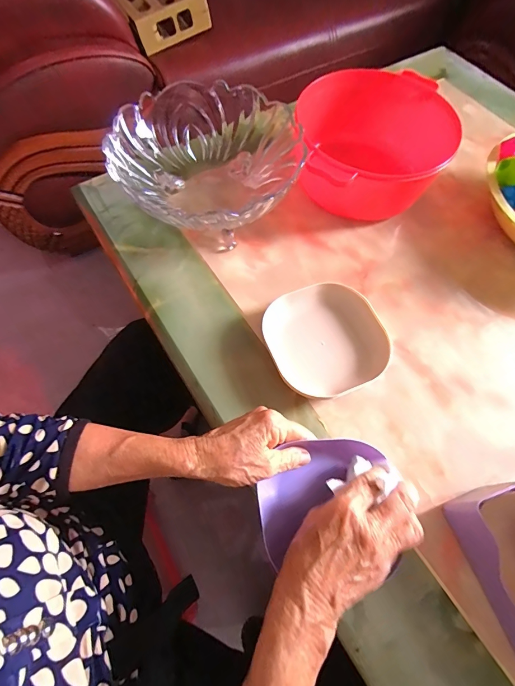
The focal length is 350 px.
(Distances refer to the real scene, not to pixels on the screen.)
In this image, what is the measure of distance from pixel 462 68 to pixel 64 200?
3.094ft

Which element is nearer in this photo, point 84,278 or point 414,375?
point 414,375

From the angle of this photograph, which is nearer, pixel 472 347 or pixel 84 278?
pixel 472 347

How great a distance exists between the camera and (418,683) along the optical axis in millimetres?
287

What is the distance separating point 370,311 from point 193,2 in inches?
34.17

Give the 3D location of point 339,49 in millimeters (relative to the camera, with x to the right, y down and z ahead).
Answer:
(234, -838, 987)

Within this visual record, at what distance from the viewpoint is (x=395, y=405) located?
38.7cm

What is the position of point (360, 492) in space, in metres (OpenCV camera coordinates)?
(0.084, 0.122, 0.281)

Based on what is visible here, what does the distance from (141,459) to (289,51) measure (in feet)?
3.59

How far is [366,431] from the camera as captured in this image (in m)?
0.37

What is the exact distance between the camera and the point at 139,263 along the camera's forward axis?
46.3cm

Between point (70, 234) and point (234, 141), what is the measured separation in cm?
69.1

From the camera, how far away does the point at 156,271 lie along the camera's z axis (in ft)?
1.50

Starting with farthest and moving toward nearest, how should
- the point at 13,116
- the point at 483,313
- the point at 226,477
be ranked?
the point at 13,116, the point at 483,313, the point at 226,477

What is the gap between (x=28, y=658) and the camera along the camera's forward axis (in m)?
0.21

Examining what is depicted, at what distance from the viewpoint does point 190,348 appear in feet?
1.36

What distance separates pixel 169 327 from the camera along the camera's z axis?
0.42m

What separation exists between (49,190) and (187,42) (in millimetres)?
494

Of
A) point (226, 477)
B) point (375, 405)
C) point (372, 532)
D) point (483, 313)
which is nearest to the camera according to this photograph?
point (372, 532)

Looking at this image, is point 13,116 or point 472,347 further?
point 13,116

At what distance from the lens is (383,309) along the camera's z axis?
440 millimetres

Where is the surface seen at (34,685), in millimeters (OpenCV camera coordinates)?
(-139, 214, 216)

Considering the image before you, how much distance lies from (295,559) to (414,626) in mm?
145
